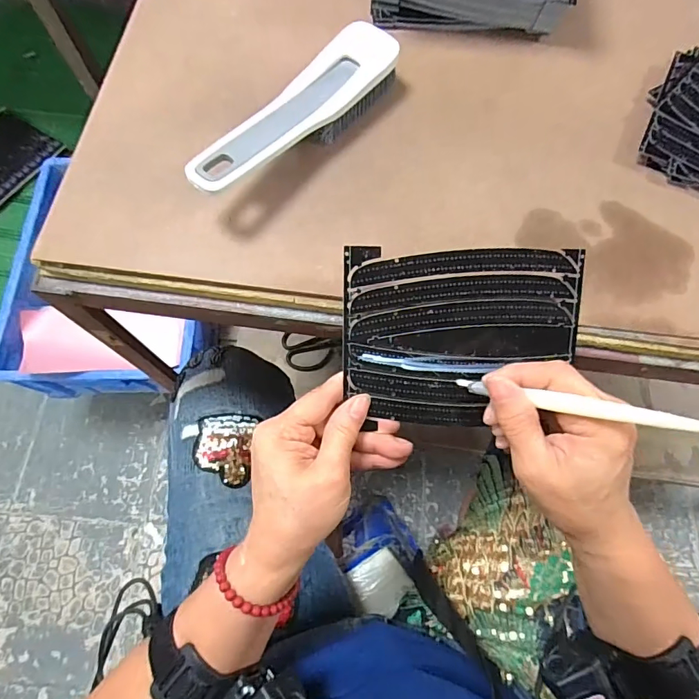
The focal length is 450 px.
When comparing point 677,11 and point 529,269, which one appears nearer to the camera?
point 529,269

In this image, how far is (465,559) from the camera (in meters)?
0.475

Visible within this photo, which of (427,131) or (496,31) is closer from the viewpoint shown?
(427,131)

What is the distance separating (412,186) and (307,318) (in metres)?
0.125

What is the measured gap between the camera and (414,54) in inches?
14.86

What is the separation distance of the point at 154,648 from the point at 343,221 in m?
0.305

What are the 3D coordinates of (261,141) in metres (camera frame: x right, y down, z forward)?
(-0.059, -0.140, 0.300)

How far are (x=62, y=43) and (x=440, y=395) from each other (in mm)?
941

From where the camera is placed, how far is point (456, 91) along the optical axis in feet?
1.221

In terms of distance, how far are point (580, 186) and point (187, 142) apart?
30.2cm

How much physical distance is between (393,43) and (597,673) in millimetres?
446

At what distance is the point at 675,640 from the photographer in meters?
0.257

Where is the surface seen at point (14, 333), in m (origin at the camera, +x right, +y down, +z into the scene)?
(-0.612, -0.029, 0.824)

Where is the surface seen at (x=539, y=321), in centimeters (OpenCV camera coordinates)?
(12.8, -1.9, 30.0)

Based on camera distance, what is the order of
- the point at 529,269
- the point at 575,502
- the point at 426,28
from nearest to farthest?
the point at 575,502, the point at 529,269, the point at 426,28

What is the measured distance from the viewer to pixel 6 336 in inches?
31.96

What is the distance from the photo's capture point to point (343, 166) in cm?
33.6

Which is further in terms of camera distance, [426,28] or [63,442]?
[63,442]

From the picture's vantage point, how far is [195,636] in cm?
27.0

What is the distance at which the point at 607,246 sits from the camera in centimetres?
32.1

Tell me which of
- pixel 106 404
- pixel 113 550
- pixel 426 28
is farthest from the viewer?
pixel 106 404

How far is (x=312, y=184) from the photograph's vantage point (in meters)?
0.333

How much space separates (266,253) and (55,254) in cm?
14.2
